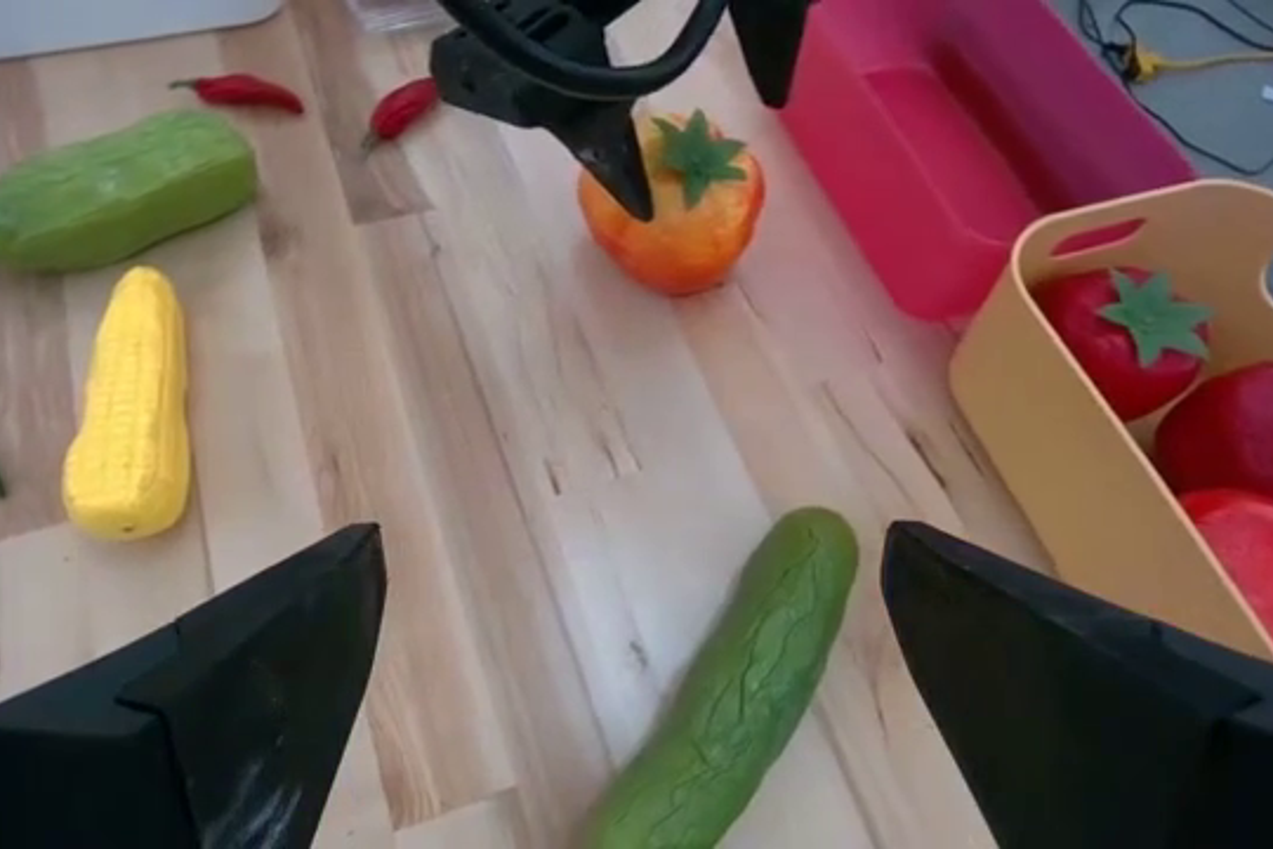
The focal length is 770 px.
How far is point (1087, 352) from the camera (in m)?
0.303
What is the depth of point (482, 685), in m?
0.279
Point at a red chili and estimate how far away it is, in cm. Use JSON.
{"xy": [236, 90], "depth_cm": 39.1}
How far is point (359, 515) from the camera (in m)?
0.304
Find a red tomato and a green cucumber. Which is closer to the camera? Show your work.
Red tomato: pixel (1137, 387), depth ≈ 30.0 cm
Green cucumber: pixel (682, 791), depth ≈ 23.3 cm
Comparison: 23.3 < 30.0
Answer: green cucumber
